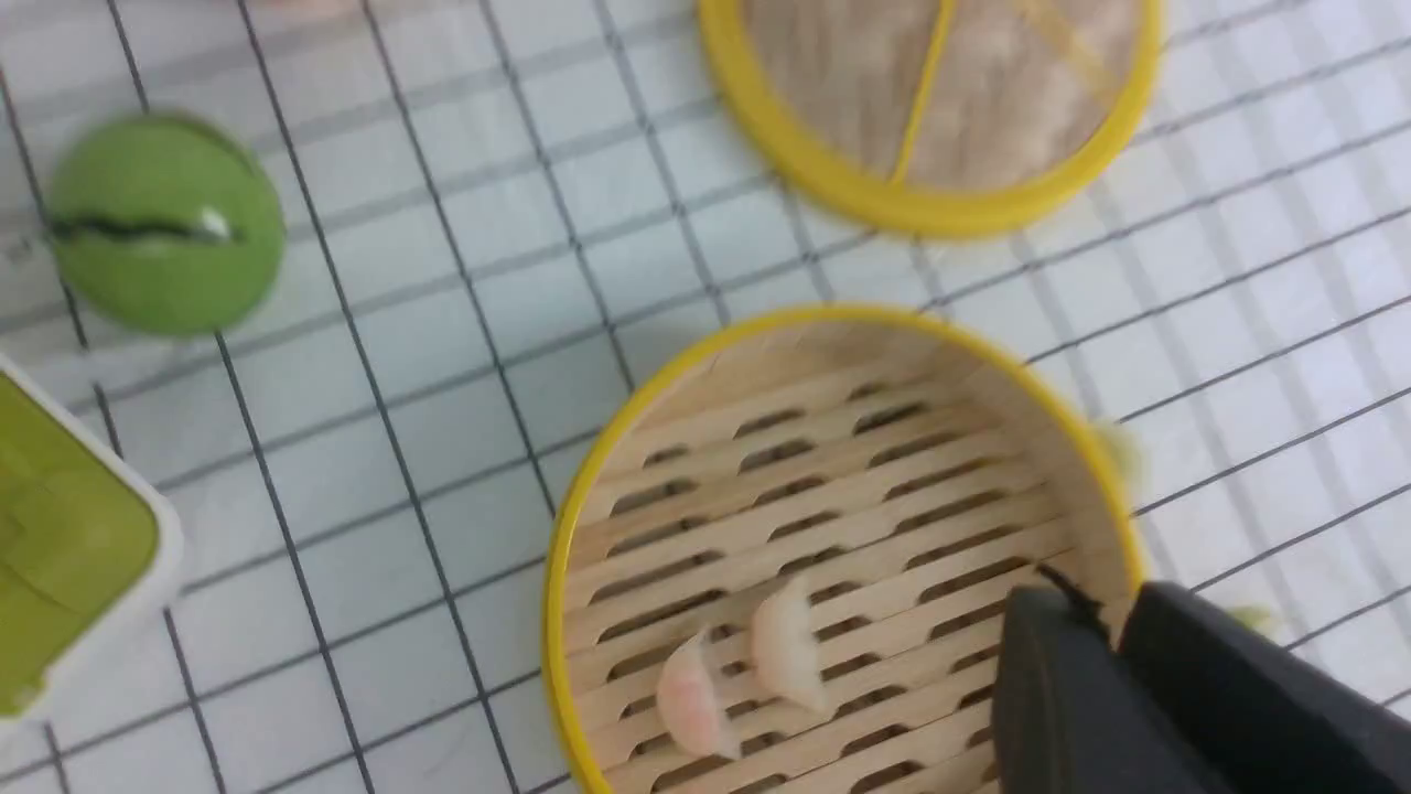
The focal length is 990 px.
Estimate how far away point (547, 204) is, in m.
0.438
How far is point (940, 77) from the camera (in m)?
0.450
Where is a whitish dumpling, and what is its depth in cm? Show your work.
Position in the image: (688, 701)
Opposite edges: (675, 650), (707, 755)
Apparent size = sqrt((707 - 675)**2 + (755 - 650)**2) = 110 px
Real size ~ 4.0 cm
Distance = focal length * real size / apparent size = 990 * 4.0 / 110 = 36.0 cm
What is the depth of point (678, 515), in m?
0.387
